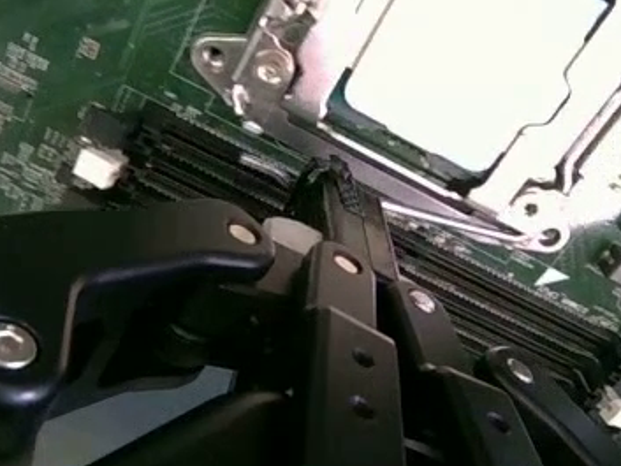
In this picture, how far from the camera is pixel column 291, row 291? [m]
Approx. 0.115 m
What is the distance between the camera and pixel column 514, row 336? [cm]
Approx. 19.2 cm
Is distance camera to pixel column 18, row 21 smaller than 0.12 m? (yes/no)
No
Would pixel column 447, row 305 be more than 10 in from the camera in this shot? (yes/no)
No
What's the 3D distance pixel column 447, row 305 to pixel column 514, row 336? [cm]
Approx. 2.2 cm
